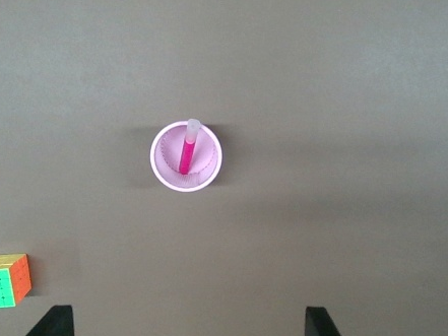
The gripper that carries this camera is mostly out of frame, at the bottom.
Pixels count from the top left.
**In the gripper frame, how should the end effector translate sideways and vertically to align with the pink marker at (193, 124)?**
17 millimeters to the left; 105 millimeters up

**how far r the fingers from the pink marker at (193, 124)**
351 millimeters

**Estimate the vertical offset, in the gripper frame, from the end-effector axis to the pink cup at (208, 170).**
45 millimeters up

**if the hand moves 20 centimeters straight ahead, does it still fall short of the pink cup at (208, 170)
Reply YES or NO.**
YES

